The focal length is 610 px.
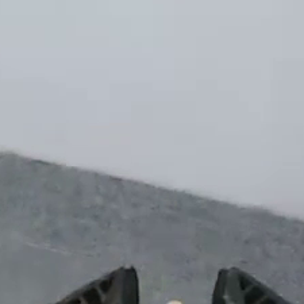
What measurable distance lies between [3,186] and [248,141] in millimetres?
198

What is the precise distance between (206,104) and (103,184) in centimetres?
11.0

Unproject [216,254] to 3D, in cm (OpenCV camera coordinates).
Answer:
(4.9, 7.7, 45.3)

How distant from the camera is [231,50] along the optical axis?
16.85 inches

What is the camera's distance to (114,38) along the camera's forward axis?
1.464 ft

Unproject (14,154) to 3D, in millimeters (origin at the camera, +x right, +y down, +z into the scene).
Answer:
(-116, 2, 524)

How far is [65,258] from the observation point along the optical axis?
443 millimetres

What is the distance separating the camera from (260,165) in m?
0.488

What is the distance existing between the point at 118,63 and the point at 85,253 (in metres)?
0.142

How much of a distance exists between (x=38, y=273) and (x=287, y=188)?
0.684 ft

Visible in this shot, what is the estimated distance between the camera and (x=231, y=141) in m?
0.479

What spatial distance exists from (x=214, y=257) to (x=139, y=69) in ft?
0.496

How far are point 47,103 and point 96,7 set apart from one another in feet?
0.339

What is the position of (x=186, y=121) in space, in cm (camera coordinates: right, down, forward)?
(2.8, -2.4, 47.8)

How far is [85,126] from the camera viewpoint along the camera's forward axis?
1.669 ft

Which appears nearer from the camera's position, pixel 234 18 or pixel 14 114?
pixel 234 18

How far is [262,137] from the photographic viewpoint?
1.540 ft

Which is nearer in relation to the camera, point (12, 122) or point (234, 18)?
point (234, 18)

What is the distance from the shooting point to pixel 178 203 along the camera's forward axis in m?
0.493

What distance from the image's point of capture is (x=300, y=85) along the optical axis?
43.2 cm
